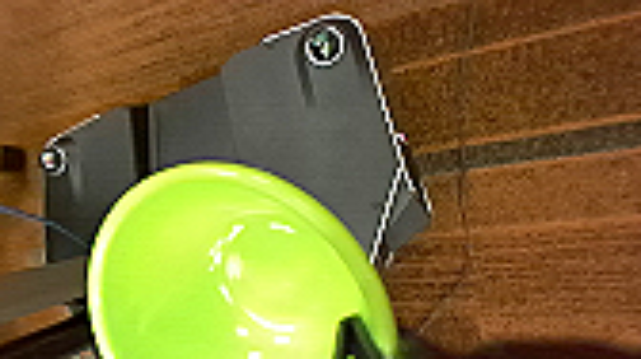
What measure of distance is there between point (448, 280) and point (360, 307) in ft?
1.909

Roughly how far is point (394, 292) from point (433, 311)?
0.267 feet

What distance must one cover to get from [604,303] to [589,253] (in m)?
0.090

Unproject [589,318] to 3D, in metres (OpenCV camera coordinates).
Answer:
(0.484, 0.250, 0.617)

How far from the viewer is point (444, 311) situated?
0.684 metres

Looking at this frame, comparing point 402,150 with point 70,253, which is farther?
point 70,253

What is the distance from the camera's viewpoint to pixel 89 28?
3.249ft

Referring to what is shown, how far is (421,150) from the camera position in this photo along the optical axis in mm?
696

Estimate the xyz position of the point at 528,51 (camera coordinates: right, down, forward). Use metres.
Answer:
(0.392, -0.241, 0.647)

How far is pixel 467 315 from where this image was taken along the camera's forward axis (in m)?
0.672

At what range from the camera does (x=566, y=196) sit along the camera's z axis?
0.629 m

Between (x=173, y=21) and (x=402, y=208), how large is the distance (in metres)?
0.808

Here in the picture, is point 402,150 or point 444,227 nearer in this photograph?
point 402,150

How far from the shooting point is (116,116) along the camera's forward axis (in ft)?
1.967

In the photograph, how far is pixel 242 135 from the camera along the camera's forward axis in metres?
0.499

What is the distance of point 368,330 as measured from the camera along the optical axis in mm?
136

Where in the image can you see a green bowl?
[230,269]

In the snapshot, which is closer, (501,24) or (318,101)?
(318,101)
